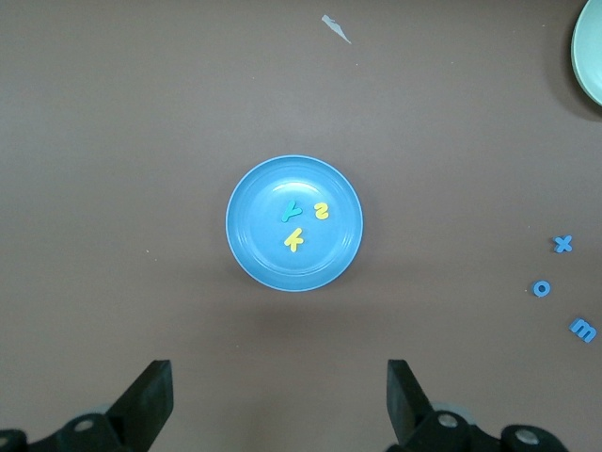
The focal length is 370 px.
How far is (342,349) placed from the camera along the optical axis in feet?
1.873

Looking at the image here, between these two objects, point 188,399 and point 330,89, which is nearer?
point 330,89

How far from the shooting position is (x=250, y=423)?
58.6 centimetres

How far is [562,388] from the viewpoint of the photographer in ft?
1.892

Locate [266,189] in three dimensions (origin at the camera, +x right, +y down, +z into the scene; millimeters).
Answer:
(-54, -59, 533)

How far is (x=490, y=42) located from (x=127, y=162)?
21.91 inches

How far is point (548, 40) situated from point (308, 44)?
345mm

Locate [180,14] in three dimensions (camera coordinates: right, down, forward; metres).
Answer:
(-0.177, -0.307, 0.515)

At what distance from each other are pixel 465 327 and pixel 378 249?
0.186m

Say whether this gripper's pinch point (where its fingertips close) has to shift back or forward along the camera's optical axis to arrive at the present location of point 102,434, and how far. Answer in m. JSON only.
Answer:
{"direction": "back", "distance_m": 0.065}

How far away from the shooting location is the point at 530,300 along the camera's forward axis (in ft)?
1.839

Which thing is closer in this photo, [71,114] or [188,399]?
[71,114]

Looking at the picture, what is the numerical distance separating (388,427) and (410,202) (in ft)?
1.186

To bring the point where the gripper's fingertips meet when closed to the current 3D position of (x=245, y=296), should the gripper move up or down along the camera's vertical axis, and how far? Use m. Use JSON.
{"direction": "down", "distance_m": 0.039}

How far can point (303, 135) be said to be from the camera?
53.4 centimetres

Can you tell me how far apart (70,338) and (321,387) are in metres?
0.406

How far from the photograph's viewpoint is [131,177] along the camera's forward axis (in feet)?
1.779

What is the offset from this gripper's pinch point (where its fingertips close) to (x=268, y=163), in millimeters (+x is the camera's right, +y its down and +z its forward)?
(-40, -157, 352)

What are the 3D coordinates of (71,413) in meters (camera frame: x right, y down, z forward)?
(-0.378, 0.298, 0.587)

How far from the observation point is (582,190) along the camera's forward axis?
1.775 feet

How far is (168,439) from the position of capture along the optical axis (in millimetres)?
591

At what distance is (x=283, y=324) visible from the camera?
56.7 centimetres

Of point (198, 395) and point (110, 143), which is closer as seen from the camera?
point (110, 143)

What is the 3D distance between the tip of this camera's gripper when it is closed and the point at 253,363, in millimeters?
442

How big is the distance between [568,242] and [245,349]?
1.703ft
